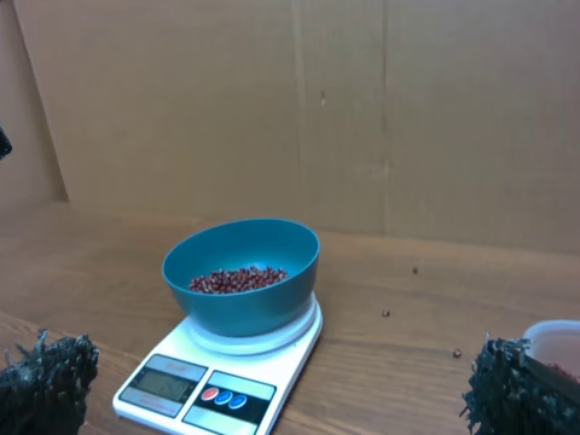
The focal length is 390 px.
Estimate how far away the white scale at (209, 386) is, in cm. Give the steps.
True size ≈ 18.2 cm
Edge pixels: (113, 396), (305, 361)
Apparent size = √((305 − 113)² + (396 − 361)²) = 195 px
Depth = focal length × true size / apparent size = 390 × 18.2 / 195 = 36.4 cm
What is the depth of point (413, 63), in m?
0.55
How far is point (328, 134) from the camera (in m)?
0.64
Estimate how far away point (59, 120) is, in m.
0.90
